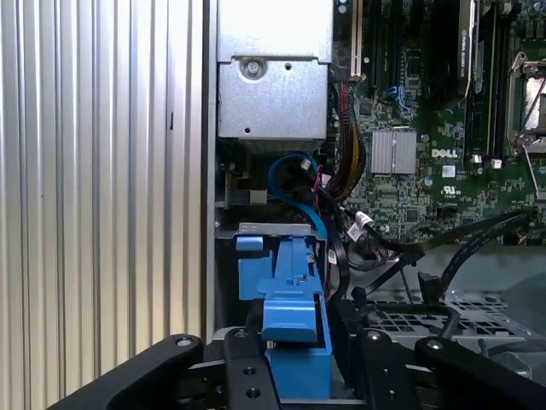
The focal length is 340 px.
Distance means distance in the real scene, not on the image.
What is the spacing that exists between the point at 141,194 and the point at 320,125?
23.9cm

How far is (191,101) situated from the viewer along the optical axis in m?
0.358

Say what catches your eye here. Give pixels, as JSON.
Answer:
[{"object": "loose black cables", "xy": [403, 259]}]

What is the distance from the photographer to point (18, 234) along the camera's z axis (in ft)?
1.194

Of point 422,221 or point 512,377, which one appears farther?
point 422,221

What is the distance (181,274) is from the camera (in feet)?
1.199

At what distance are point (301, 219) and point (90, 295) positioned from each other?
26.1 cm

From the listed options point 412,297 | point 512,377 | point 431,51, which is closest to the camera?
point 512,377

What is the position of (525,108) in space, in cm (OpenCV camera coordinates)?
(25.1, -10.0, 33.3)

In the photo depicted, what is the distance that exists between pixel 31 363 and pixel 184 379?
0.381 m

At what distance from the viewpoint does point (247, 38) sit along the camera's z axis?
19.0cm

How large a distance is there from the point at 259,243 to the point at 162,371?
0.116 metres

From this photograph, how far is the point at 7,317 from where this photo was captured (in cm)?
36.9

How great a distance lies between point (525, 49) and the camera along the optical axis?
1.083 ft

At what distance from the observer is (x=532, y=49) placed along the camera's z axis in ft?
1.083

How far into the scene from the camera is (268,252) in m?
0.212

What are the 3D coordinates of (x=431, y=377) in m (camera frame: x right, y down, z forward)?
(0.047, 0.050, 0.099)

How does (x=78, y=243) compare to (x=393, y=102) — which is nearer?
(x=393, y=102)
